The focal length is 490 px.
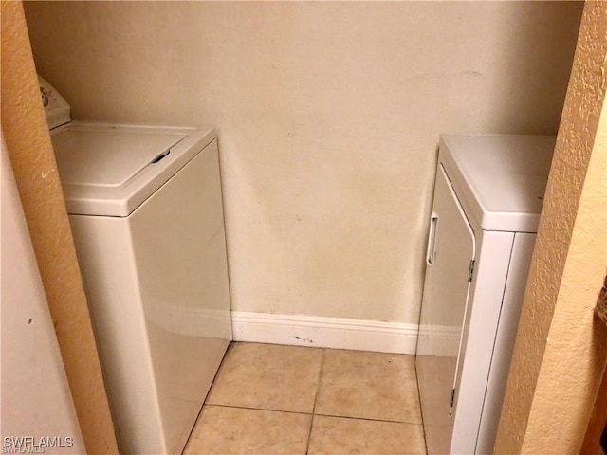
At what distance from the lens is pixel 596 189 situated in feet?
1.97

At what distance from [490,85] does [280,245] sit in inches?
31.7

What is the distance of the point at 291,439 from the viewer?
1.44 metres

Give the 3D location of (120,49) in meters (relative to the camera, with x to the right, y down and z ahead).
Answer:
(-0.54, -0.52, 1.44)

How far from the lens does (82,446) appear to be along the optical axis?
845 mm

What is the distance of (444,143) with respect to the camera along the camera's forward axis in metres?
1.35

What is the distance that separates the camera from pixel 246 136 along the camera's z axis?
1.51 m

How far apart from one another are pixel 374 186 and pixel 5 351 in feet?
3.65

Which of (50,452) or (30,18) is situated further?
(30,18)

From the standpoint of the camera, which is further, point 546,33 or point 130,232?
point 546,33

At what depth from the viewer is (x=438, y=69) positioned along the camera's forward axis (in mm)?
1361

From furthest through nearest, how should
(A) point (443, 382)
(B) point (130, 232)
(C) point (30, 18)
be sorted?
1. (C) point (30, 18)
2. (A) point (443, 382)
3. (B) point (130, 232)

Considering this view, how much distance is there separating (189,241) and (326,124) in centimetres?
53

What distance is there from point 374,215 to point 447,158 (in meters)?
0.34

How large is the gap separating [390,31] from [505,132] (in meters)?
0.44

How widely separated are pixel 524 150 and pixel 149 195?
93 cm

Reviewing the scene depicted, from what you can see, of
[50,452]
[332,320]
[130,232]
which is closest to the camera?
[50,452]

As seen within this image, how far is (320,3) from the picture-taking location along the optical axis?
133cm

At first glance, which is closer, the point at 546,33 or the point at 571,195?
the point at 571,195

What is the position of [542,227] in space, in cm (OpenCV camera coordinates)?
(35, 0, 72)

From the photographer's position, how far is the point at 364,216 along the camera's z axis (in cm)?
157

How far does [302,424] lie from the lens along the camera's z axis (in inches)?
58.6

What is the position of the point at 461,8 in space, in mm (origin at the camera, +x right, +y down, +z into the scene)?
(414, -575, 1287)
